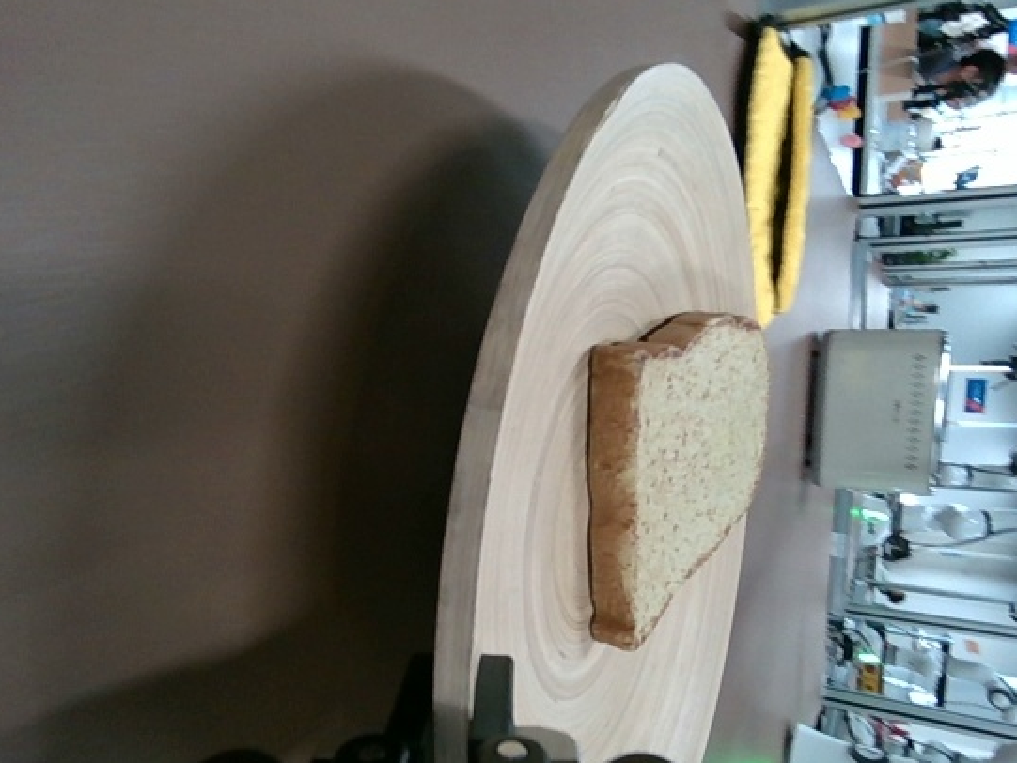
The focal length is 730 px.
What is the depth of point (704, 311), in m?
0.33
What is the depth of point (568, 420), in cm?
24.8
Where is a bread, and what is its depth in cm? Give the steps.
Position in the image: (679, 395)
Endpoints: (677, 316), (677, 589)
Size in the image = 589 − 316 = 273 px
Physical size ≈ 11.1 cm
Depth = focal length × physical size ÷ size in the image = 730 × 11.1 ÷ 273 = 29.7 cm
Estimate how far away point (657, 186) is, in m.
0.26
